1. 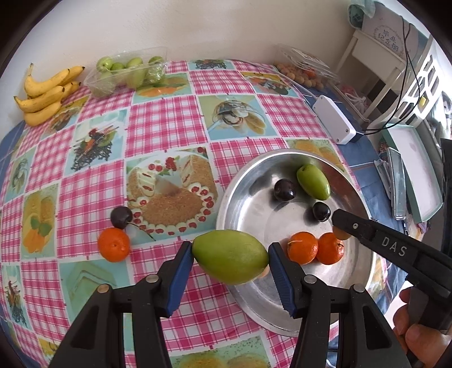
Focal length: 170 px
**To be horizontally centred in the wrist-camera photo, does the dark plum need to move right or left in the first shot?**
right

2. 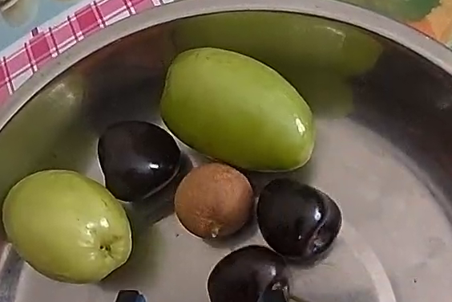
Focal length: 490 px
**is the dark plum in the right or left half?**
right

